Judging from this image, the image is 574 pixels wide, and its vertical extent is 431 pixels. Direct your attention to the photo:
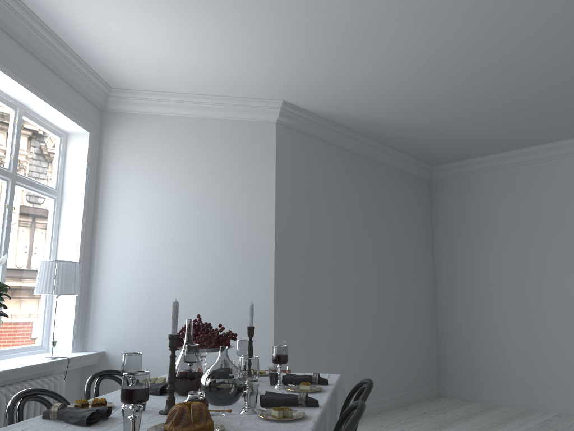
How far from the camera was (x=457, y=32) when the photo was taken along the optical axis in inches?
152

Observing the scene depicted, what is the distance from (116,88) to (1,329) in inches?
95.4

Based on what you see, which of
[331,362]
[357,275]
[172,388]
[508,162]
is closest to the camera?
[172,388]

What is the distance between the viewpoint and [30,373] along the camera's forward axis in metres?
3.55

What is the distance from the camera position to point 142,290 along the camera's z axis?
4.73 meters

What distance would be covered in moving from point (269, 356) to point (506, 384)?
3599 mm

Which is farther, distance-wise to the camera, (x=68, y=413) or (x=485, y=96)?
(x=485, y=96)

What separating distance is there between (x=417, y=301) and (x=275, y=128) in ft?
11.0

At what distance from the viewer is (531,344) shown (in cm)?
638

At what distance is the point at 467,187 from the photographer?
724 cm

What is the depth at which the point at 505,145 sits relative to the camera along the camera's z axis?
257 inches

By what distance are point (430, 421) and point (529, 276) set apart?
2.38 metres

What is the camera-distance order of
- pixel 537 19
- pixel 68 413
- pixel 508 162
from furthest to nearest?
pixel 508 162, pixel 537 19, pixel 68 413

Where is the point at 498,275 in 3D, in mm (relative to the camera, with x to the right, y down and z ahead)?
(2883, 813, 6773)

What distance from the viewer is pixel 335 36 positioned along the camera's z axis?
3912mm

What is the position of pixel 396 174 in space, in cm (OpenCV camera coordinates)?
(152, -57, 694)

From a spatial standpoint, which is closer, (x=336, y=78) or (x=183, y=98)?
(x=336, y=78)

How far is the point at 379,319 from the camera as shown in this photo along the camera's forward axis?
6226 mm

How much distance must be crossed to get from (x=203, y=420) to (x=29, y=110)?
3.56 metres

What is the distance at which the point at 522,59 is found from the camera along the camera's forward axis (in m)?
4.26

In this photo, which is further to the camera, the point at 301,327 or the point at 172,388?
the point at 301,327

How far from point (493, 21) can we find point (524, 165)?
356 cm

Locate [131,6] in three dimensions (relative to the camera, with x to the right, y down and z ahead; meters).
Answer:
(-1.11, -1.49, 3.54)
